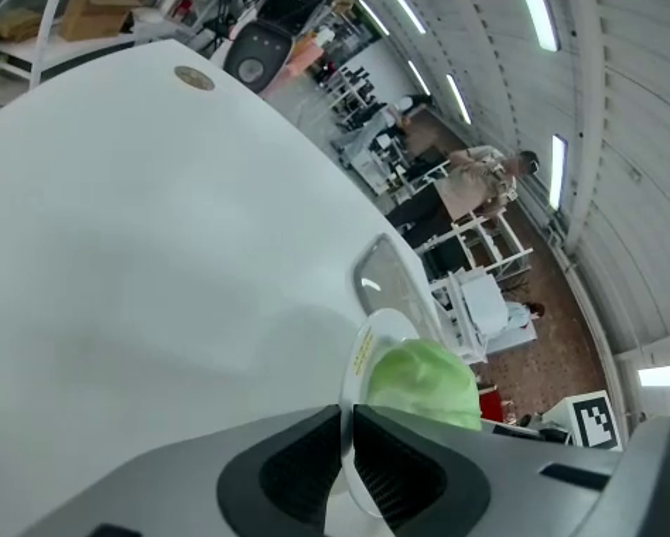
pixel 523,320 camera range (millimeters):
1941
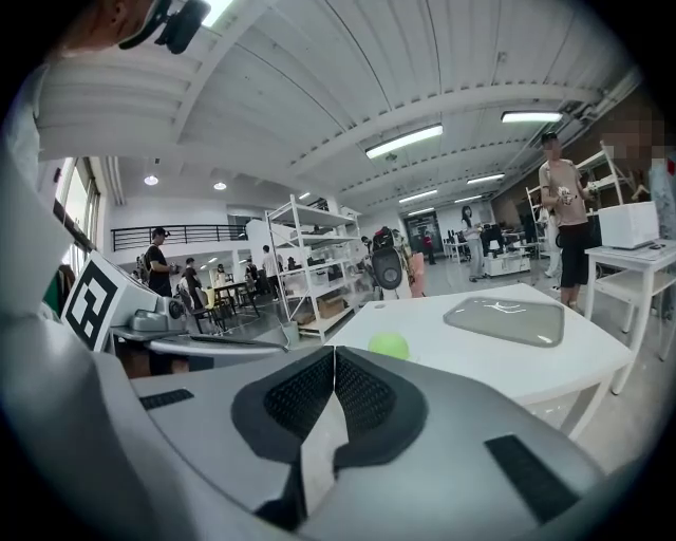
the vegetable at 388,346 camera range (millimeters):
351
